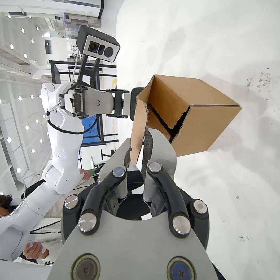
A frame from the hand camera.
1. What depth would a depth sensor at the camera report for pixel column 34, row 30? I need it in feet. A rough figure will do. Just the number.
12
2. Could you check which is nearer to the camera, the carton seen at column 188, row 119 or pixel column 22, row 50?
carton seen at column 188, row 119
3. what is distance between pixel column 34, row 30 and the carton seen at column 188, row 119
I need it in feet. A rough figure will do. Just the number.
20
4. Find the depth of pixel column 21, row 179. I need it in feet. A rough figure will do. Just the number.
13
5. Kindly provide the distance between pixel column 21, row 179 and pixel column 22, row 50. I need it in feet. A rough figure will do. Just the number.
14
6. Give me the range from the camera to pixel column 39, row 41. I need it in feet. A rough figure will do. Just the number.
13
